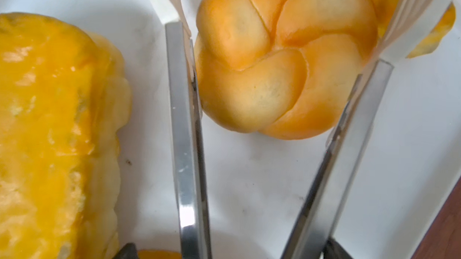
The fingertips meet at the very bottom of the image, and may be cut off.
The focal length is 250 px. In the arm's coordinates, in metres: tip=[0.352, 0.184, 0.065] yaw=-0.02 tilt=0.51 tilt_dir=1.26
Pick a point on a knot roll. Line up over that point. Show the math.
Knot roll: at (286, 51)
Spot straight below the gripper: (220, 211)
Gap right in the image: about 0.027 m
Gap up in the image: about 0.079 m
Image right, in the arm's axes = (cos(yaw), sin(yaw)) = (cos(-0.02), sin(-0.02)) = (1.000, -0.020)
Image up, in the arm's axes = (-sin(yaw), cos(yaw)) = (0.020, 1.000)
Move = gap right * image right + gap up * image up = 0.027 * (1.000, -0.020) + 0.079 * (0.020, 1.000) = (0.029, 0.078) m
Target = tip + move = (0.352, 0.184) + (0.029, 0.078) = (0.381, 0.262) m
Length of the move = sqrt(0.029^2 + 0.078^2) = 0.083 m
Lined up already (within 0.02 m)? 0.083 >= 0.02, so no
